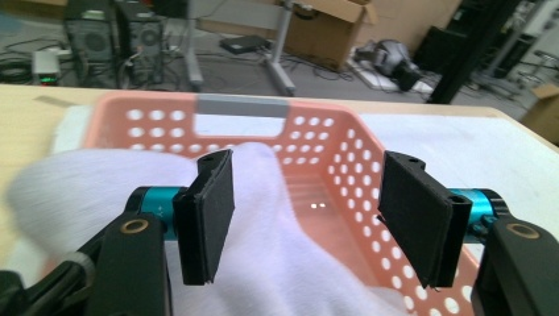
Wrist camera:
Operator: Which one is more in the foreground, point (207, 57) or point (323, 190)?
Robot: Point (323, 190)
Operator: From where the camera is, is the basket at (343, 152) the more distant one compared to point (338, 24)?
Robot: No
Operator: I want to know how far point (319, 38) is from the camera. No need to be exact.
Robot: Around 230 cm
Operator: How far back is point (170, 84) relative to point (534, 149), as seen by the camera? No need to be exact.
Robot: Around 106 cm
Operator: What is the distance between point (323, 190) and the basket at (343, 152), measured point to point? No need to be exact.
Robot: Around 5 cm
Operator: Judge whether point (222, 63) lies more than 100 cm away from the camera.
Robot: Yes
